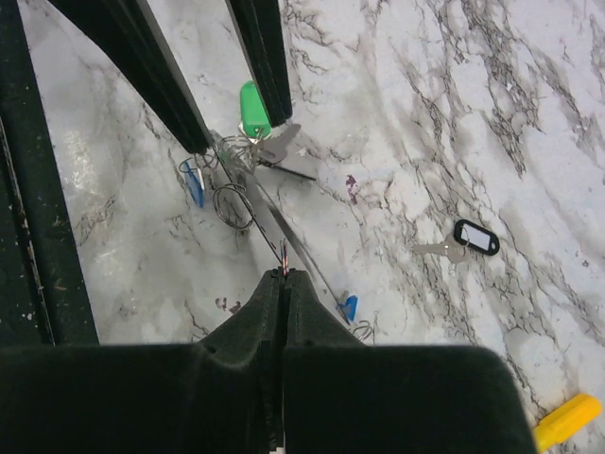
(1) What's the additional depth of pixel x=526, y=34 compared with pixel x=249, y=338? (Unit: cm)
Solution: 29.4 cm, approximately.
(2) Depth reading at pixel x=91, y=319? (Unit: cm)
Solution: Roughly 25.1 cm.
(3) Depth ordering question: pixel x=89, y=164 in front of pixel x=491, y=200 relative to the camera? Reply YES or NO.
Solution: YES
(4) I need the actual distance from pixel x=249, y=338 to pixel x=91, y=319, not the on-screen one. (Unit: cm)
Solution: 22.2 cm or so.
